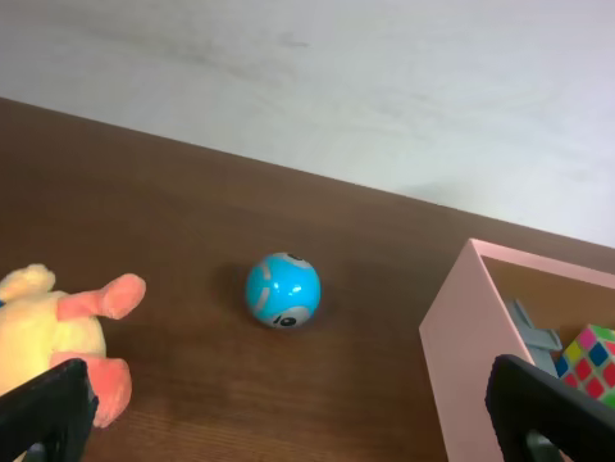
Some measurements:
From this view, does the blue ball @ <283, 293> appear narrower than 4.2 cm?
a. Yes
b. No
Answer: b.
In the picture, would the blue ball @ <283, 293> be moved right or left to get to the coloured puzzle cube @ <610, 365>?
a. left
b. right
Answer: b.
To get to the blue ball @ <283, 293>, what vertical direction in the photo does the coloured puzzle cube @ <610, 365> need to move in?
a. up
b. down
Answer: a.
